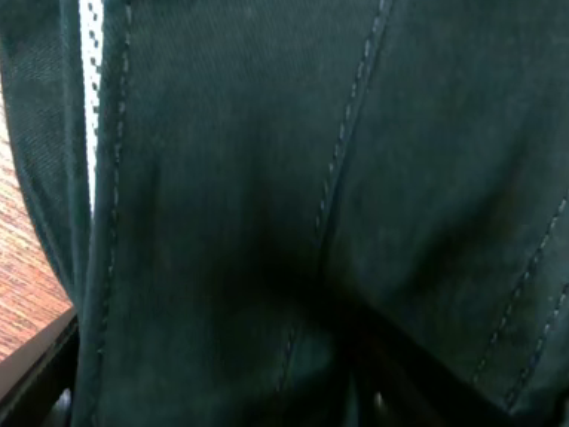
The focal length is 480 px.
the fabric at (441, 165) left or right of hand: Right
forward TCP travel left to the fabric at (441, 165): 0.019 m
